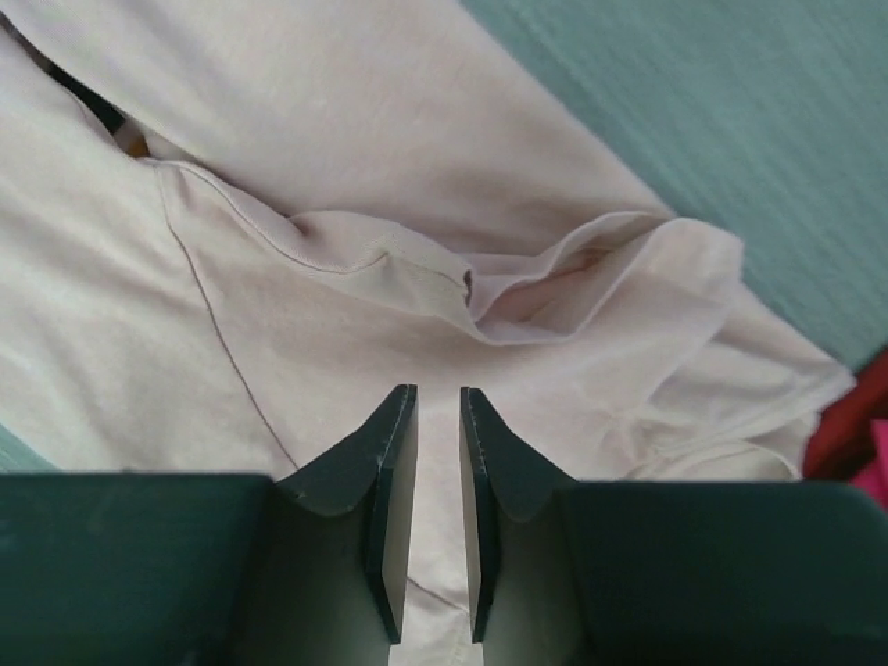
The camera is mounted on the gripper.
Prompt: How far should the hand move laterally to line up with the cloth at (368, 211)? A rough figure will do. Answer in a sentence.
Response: Seen from the wrist camera, the cloth at (368, 211) is offset from the fingertips by 3 cm to the left.

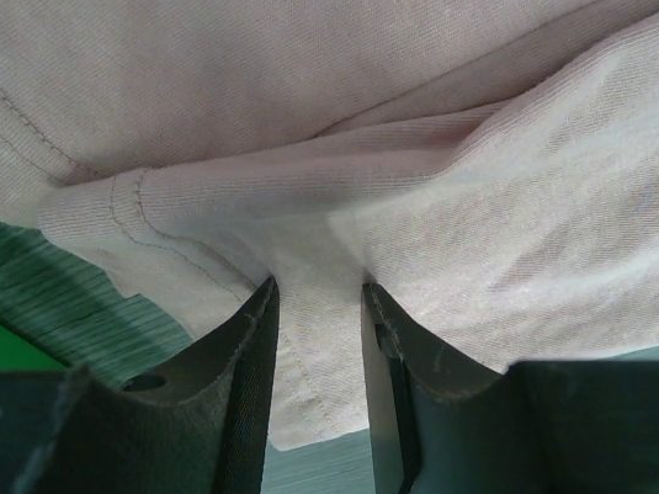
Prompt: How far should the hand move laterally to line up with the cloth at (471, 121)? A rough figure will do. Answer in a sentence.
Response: Seen from the wrist camera, the cloth at (471, 121) is offset from the fingertips by 3 cm to the right.

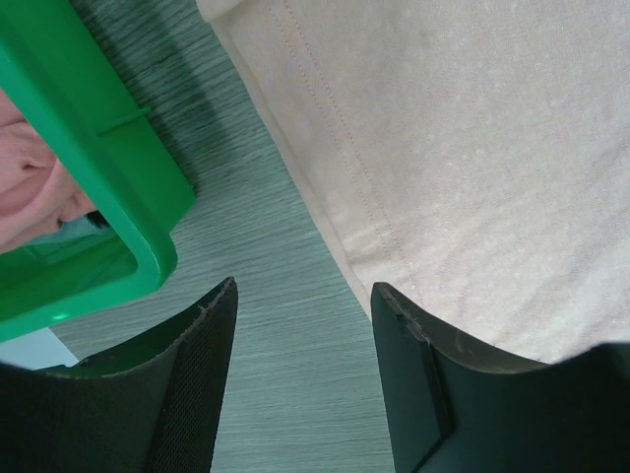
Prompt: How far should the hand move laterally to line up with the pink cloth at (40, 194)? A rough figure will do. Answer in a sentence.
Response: Seen from the wrist camera, the pink cloth at (40, 194) is offset from the fingertips by 12 cm to the left.

